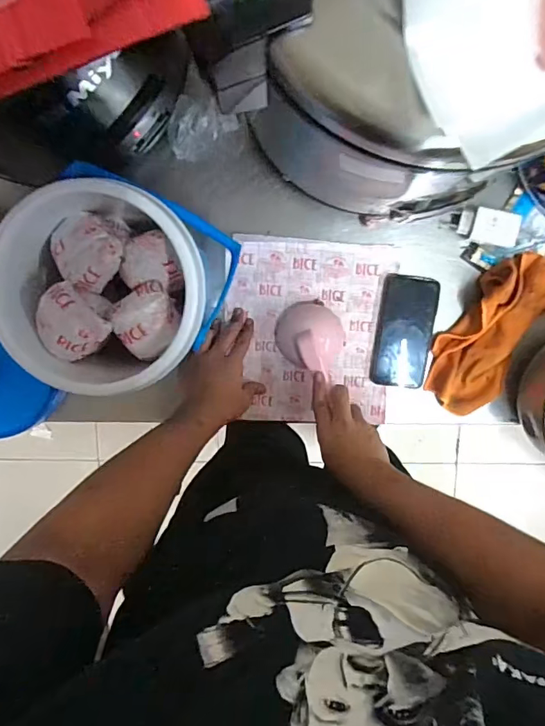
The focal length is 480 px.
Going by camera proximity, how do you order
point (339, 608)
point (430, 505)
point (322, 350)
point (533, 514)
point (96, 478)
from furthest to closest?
point (533, 514)
point (322, 350)
point (430, 505)
point (96, 478)
point (339, 608)

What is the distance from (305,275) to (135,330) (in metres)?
0.283

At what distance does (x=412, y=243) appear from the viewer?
0.700 m

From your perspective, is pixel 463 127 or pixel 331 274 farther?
pixel 331 274

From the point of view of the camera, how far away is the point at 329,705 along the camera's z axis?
230 mm

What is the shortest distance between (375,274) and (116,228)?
1.201 ft

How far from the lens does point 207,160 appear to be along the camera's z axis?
2.183 ft

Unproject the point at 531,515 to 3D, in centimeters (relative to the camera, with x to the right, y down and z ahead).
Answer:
(87.9, 51.9, 161.6)

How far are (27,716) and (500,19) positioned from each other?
1.824 feet

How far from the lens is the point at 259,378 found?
0.736 metres

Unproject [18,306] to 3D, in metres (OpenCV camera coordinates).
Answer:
(-0.269, -0.060, 0.503)

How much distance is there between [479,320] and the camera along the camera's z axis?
682 mm

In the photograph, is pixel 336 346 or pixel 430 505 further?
pixel 336 346

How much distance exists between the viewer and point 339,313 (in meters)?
0.712

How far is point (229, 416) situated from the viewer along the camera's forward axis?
0.625 meters

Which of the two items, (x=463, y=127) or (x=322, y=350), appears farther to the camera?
(x=322, y=350)

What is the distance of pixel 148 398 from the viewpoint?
3.279 feet

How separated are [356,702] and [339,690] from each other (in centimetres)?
1.0

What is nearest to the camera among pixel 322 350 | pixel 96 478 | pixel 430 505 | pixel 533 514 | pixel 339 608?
pixel 339 608

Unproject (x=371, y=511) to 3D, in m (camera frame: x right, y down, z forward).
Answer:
(0.119, 0.180, 0.574)

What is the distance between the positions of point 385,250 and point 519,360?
26.0cm

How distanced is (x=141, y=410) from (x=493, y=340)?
0.675 m

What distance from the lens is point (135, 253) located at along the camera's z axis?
544mm
